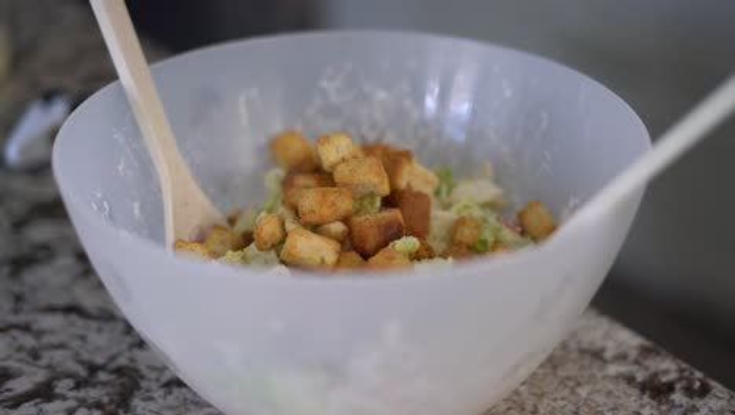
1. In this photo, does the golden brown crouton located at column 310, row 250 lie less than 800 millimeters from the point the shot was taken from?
yes
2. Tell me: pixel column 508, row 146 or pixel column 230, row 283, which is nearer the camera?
pixel column 230, row 283
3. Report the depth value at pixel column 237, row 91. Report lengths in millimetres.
685 millimeters
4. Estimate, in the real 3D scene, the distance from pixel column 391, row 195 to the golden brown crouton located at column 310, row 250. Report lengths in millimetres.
76 millimeters
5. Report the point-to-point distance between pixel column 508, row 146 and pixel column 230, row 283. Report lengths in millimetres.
231 millimeters
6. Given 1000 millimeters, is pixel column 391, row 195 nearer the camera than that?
yes
